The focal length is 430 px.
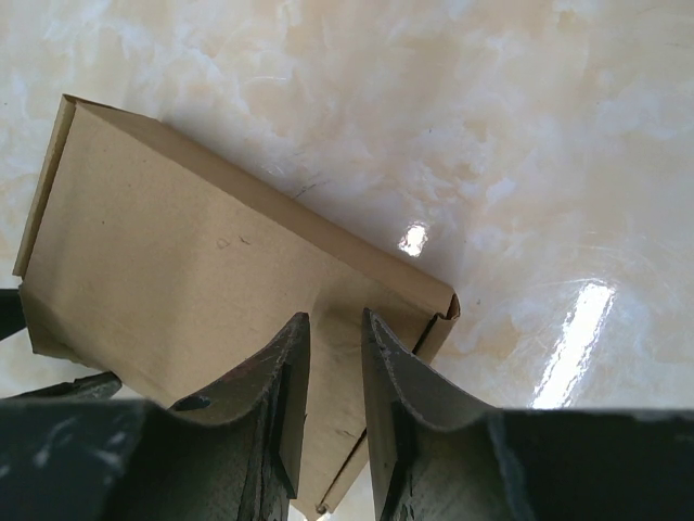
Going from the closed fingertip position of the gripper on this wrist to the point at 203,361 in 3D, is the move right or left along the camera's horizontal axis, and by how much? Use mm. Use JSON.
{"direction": "left", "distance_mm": 55}

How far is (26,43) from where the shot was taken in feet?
0.824

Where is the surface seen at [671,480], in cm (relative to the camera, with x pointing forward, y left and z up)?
(3.1, -2.4, -1.6)

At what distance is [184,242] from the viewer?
0.169 metres

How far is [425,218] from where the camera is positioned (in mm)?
192

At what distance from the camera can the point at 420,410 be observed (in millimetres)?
70

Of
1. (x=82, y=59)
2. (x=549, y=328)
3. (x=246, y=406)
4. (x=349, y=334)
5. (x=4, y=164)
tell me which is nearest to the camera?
(x=246, y=406)

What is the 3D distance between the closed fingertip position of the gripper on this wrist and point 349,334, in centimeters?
0.9

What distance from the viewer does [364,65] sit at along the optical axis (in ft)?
0.636

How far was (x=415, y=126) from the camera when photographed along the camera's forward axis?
18.9 centimetres

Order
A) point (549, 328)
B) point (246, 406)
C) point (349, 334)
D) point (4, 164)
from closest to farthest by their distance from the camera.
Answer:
point (246, 406)
point (349, 334)
point (549, 328)
point (4, 164)

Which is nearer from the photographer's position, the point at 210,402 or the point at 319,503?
the point at 210,402

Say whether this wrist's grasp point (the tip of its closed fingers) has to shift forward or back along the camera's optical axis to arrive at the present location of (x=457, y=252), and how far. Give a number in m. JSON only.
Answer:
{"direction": "forward", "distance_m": 0.040}

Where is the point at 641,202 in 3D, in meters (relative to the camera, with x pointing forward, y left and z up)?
(0.166, -0.117, 0.024)

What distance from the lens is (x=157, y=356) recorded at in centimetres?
18.0

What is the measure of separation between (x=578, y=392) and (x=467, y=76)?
0.143m

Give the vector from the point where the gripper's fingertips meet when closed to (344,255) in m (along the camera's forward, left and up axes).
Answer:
(0.011, -0.003, 0.023)

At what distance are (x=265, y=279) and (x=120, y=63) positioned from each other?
0.166 m

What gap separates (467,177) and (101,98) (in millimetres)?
207

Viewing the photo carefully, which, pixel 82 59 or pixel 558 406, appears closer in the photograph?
pixel 558 406

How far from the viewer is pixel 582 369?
17.8 cm

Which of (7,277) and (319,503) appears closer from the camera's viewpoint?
(319,503)

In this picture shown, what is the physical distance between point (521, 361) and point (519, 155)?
0.291 ft

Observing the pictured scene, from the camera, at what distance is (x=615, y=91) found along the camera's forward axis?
0.166 meters

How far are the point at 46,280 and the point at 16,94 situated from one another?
0.143 m

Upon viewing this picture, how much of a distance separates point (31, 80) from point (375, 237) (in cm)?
23.1

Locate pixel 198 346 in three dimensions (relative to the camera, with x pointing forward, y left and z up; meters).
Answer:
(0.173, 0.060, -0.034)
